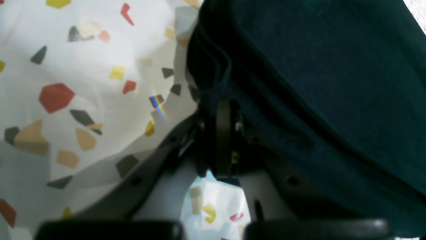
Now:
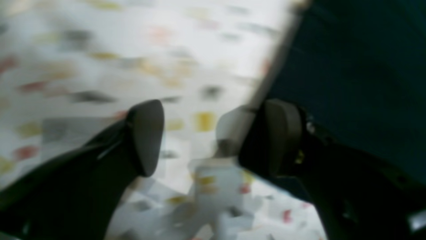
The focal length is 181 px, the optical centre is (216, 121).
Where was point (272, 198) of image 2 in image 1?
out of view
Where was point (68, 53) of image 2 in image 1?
out of view
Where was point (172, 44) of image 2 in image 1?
[74, 104]
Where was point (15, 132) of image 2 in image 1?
out of view
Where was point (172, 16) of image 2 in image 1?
[75, 69]
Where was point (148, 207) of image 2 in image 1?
out of view
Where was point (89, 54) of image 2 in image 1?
out of view
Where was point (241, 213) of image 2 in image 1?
out of view
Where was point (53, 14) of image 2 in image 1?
out of view
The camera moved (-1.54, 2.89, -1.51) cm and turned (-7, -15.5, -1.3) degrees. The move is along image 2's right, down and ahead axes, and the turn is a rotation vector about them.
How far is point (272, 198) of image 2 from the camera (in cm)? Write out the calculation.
Same point in image 1: out of view, so can't triangulate
Estimated depth ≈ 13.7 cm
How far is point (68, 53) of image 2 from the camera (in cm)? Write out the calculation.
Same point in image 1: out of view, so can't triangulate
Estimated depth ≈ 11.0 cm
